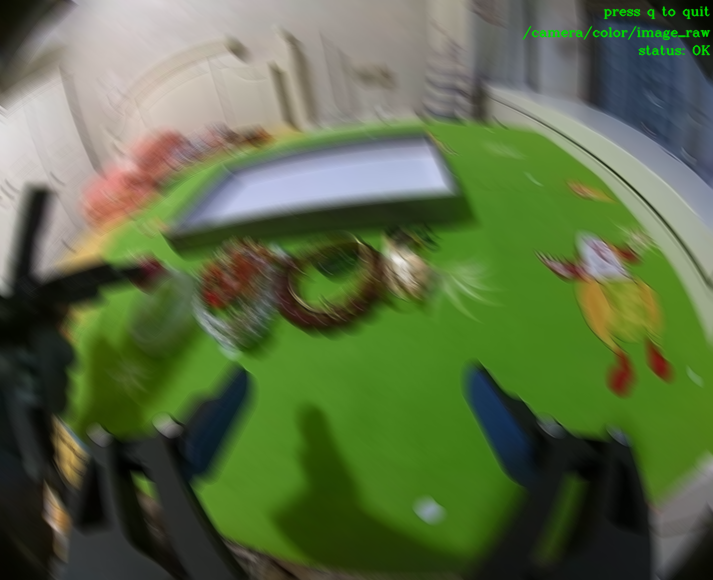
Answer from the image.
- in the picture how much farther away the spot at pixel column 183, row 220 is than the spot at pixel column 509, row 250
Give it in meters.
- roughly 0.081 m
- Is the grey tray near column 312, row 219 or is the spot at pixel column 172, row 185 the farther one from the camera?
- the spot at pixel column 172, row 185
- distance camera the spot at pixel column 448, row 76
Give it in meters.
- roughly 0.733 m
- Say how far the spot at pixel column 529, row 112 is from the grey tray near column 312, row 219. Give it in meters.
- roughly 0.544 m
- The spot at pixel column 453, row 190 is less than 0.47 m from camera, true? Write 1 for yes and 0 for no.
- 1
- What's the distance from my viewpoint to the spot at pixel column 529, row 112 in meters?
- roughly 0.400 m
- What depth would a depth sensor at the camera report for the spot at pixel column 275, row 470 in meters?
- roughly 0.113 m
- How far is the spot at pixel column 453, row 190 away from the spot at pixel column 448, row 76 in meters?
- roughly 0.940 m
